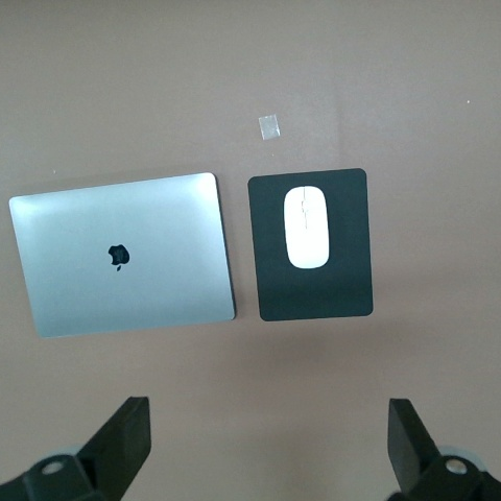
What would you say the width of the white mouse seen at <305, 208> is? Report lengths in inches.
roughly 2.3 in
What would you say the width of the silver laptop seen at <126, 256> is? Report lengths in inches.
roughly 8.2 in
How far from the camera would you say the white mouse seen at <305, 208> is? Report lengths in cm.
roughly 56.1 cm
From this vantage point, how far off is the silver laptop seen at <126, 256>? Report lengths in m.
roughly 0.575 m
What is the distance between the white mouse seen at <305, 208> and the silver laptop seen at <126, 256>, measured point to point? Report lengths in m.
roughly 0.263 m
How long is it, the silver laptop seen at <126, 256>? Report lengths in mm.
roughly 305 mm
